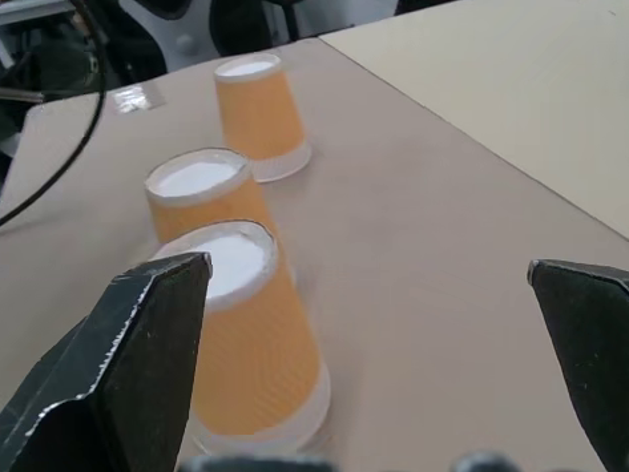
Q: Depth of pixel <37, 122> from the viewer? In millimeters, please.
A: Roughly 625 mm from the viewpoint.
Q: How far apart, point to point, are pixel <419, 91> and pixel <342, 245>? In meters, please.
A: approx 0.262 m
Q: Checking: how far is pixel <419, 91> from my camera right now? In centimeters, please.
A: Roughly 53.0 cm.
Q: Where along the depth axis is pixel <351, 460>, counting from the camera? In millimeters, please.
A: Its depth is about 215 mm.
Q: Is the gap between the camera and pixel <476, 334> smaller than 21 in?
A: Yes.
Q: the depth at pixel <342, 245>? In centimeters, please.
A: 33.6 cm.
